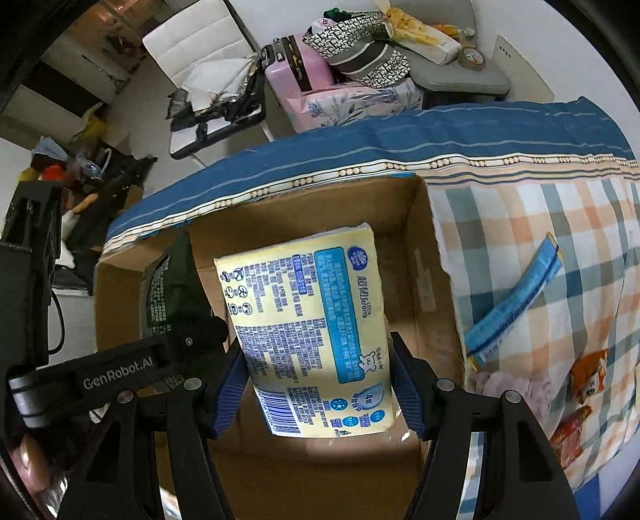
Locate the yellow tissue pack and estimate the distance from the camera (centimetres). Format: JSON
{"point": [312, 336], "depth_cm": 9.4}
I want to know how far the blue packet at [516, 296] is from the camera. In centimetres, please. Format: JSON
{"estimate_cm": 18.2}
